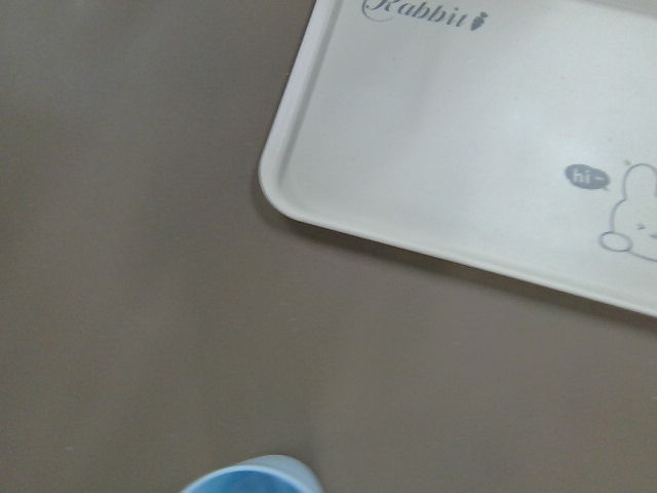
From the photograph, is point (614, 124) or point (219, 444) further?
point (614, 124)

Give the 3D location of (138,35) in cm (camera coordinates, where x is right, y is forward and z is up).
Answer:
(-13.7, 33.9, 15.0)

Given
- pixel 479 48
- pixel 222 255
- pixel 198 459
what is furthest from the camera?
pixel 479 48

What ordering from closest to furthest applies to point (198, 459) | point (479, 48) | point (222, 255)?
point (198, 459) → point (222, 255) → point (479, 48)

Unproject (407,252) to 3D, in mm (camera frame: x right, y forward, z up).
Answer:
(48, 297, -4)

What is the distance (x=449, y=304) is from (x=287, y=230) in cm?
11.0

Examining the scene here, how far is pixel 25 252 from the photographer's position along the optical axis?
0.303m

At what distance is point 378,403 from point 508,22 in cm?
27.3

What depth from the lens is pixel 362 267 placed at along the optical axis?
29.5cm

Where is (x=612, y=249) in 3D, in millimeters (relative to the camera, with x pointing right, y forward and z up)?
(174, 293, -2)

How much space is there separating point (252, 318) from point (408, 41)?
217 mm

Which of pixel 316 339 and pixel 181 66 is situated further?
pixel 181 66

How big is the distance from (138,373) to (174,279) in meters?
0.059

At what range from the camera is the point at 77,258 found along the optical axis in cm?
30.1

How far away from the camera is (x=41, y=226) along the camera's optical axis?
307 millimetres

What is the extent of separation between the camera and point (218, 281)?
0.969 feet

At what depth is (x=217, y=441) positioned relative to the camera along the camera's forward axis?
27.3 cm

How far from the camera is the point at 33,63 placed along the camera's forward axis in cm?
33.6

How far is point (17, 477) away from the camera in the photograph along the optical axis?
27.1cm

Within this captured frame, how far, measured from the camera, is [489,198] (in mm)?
303

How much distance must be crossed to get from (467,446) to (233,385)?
139 mm

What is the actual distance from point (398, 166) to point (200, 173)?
13.0cm

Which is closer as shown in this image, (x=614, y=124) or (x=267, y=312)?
(x=267, y=312)
